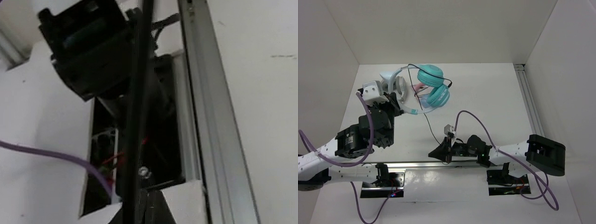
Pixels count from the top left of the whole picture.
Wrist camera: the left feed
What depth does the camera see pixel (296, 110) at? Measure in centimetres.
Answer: Pixel (296, 110) sits 35.5 cm from the camera.
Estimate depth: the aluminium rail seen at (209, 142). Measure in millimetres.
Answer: Measured from the camera, the aluminium rail seen at (209, 142) is 382 mm away.
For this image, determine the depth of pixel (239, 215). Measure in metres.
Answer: In this image, the depth of pixel (239, 215) is roughly 0.309 m.
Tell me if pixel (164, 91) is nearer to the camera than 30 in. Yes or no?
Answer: yes
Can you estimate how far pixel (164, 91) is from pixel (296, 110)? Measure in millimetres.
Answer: Pixel (164, 91) lies at a distance from pixel (296, 110) of about 133 mm.
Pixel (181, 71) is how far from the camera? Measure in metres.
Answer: Relative to the camera, pixel (181, 71) sits at a depth of 0.476 m.
